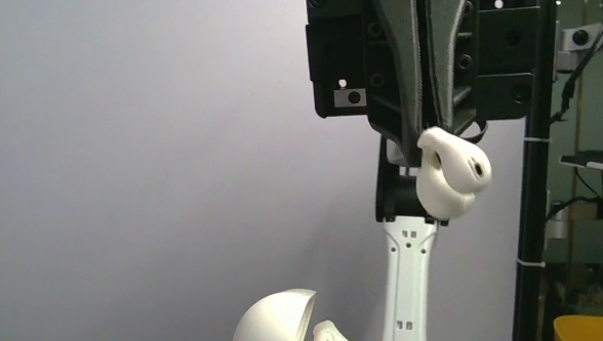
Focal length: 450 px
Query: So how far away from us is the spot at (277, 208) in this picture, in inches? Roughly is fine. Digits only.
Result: 30
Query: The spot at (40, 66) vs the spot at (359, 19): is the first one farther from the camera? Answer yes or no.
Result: Yes.
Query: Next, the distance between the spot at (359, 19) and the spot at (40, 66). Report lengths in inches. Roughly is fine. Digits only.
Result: 30
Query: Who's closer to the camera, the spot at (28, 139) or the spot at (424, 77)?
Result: spot at (424, 77)
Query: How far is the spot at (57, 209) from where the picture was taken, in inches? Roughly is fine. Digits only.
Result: 31
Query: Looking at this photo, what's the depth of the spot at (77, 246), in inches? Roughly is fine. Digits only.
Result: 31
